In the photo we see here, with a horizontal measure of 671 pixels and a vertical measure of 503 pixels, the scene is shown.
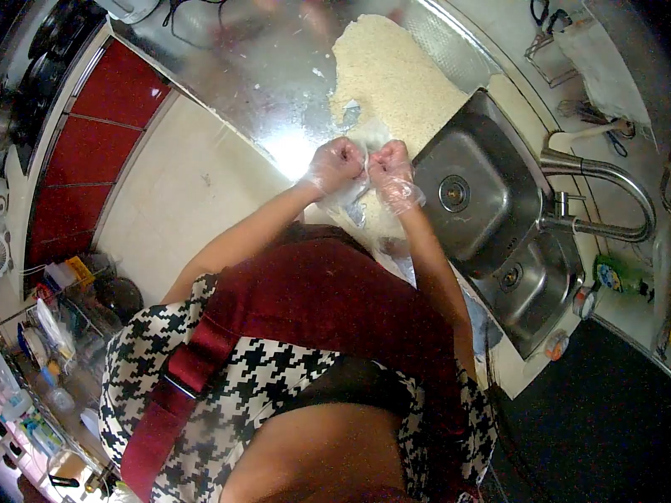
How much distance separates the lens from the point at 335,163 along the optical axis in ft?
1.253

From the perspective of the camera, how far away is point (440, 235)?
0.734 m

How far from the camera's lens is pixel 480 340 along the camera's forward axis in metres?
0.577

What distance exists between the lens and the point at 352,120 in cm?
47.1

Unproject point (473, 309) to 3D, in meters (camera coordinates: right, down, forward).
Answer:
(0.342, 0.142, 0.562)

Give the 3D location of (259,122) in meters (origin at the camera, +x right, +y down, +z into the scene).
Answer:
(-0.153, -0.267, 0.472)

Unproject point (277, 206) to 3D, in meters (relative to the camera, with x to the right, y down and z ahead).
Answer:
(-0.083, -0.065, 0.362)

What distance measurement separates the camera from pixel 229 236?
13.37 inches

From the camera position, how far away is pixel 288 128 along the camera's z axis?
0.474m

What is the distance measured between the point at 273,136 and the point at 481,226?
25.77 inches

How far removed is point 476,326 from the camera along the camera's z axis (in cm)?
56.8

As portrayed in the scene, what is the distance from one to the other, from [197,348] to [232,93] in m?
0.523

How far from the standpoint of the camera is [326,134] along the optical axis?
47.4cm

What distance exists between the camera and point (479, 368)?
596 millimetres
